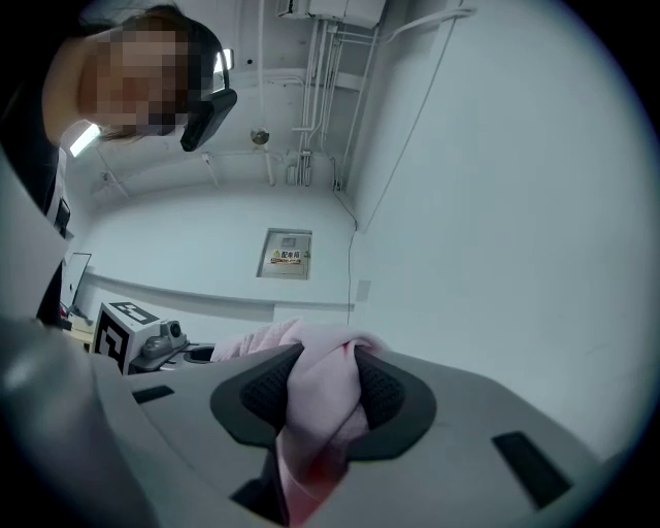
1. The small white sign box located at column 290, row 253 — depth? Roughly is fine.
In camera coordinates, the small white sign box located at column 290, row 253 has a depth of 1.4 m.
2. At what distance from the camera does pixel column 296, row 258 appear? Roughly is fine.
The distance between the lens and pixel column 296, row 258 is 1.4 m.
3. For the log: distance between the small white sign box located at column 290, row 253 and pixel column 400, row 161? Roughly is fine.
The small white sign box located at column 290, row 253 and pixel column 400, row 161 sit about 1.1 m from each other.
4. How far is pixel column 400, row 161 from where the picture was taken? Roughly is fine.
The camera depth at pixel column 400, row 161 is 0.8 m.
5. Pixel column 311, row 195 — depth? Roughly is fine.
The distance between the lens and pixel column 311, row 195 is 1.7 m.
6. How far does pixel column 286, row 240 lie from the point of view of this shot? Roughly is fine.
Measured from the camera, pixel column 286, row 240 is 1.4 m away.
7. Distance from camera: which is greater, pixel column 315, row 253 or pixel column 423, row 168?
Between pixel column 315, row 253 and pixel column 423, row 168, the object deeper in the scene is pixel column 315, row 253.
